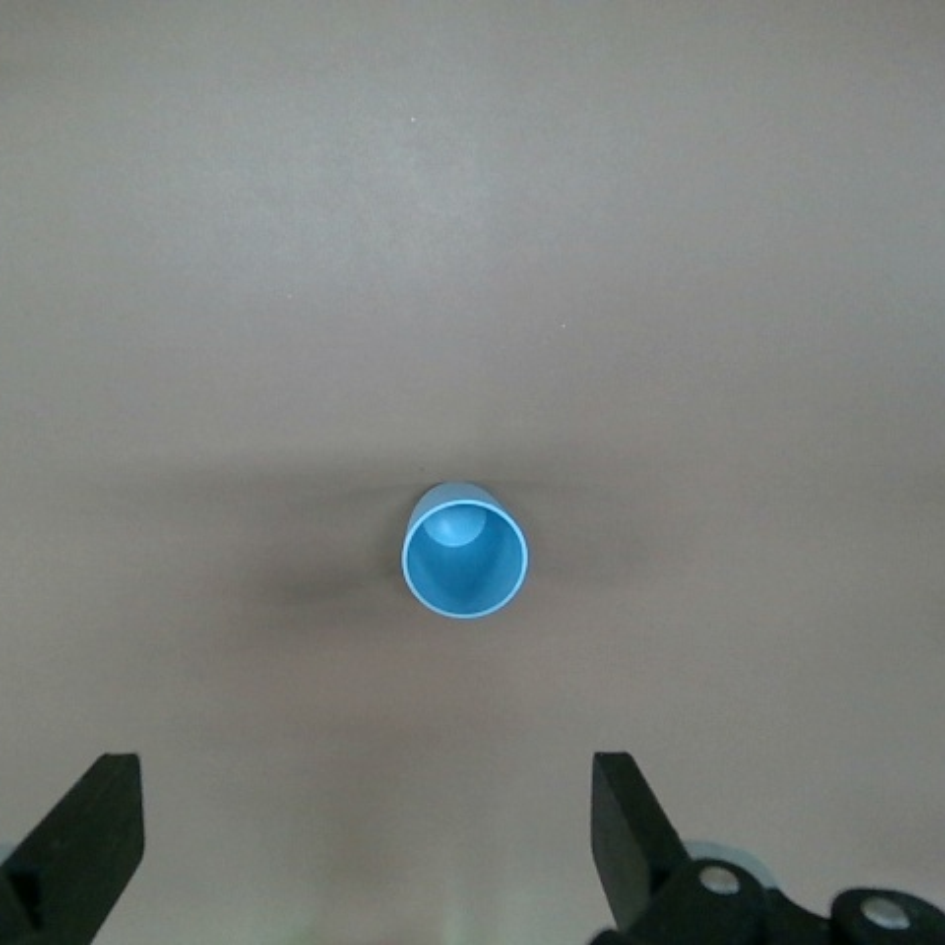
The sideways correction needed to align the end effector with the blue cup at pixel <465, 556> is 1.8 in to the right.
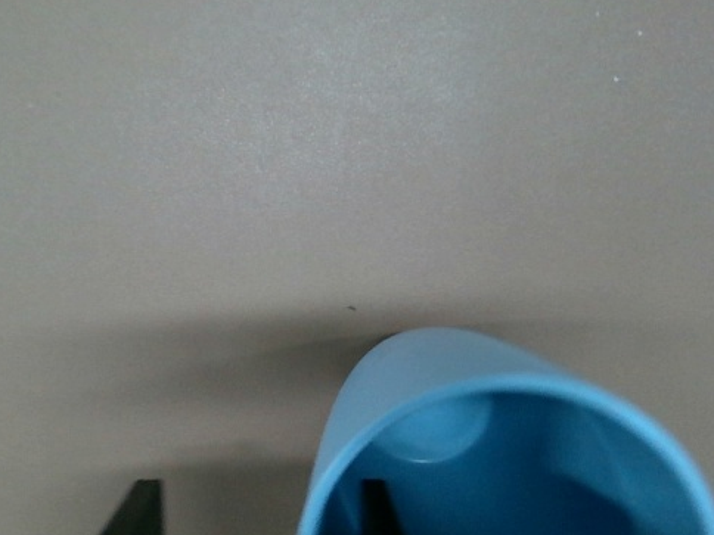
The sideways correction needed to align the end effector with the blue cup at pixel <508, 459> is 3.2 in to the right.
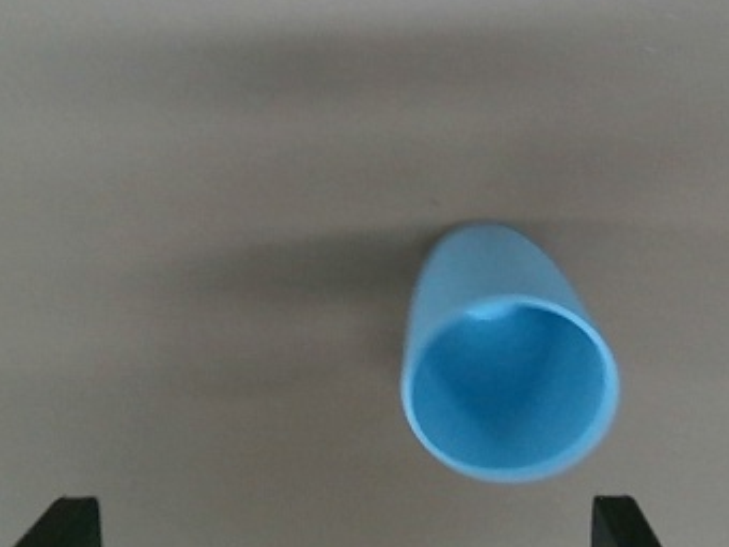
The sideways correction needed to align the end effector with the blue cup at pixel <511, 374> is 2.4 in to the right.
